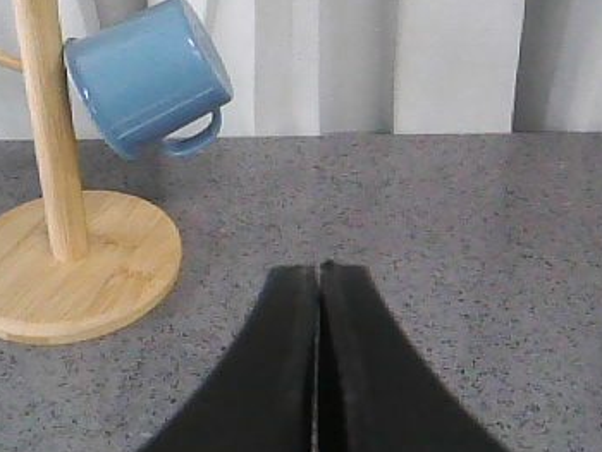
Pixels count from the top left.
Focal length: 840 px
(1) In this gripper camera view, is the cup narrow enough to fit between fingers that open to 1 in?
Solution: No.
(2) Does the cup have to shift right or left so it's in the horizontal middle of the photo?
Solution: Right.
